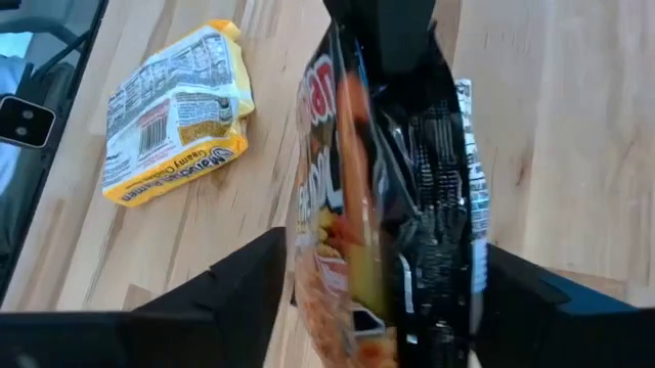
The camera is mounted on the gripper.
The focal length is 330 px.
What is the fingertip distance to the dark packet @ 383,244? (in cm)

The gap is 3.6cm.

